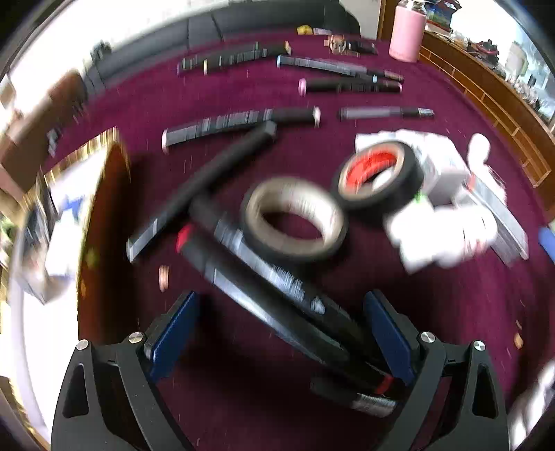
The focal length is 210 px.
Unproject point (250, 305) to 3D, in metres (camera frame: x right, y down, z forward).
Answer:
(-0.013, 0.034, 0.097)

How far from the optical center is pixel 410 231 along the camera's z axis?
0.325 ft

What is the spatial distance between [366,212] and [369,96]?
0.187m

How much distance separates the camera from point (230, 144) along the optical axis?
0.167 metres

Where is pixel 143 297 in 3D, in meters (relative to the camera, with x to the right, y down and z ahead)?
(-0.090, 0.042, 0.117)

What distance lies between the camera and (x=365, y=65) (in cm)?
24.2

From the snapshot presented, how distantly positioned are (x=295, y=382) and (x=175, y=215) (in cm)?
12.7

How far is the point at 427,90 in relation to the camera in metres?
0.220

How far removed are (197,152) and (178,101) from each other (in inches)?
4.87

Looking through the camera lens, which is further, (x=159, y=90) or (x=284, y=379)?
(x=159, y=90)

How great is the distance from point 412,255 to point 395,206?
2.8cm

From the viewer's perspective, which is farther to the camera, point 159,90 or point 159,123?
point 159,90

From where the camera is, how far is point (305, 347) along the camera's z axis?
0.090m

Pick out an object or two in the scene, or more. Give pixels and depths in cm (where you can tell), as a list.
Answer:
- red cap [184, 236]: 11.0 cm
- gold-edged box [62, 215]
- maroon tablecloth [433, 312]: 10.4 cm

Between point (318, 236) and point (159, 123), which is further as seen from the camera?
point (159, 123)

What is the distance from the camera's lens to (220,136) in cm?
17.0

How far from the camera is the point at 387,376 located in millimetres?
83

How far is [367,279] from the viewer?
4.64 inches
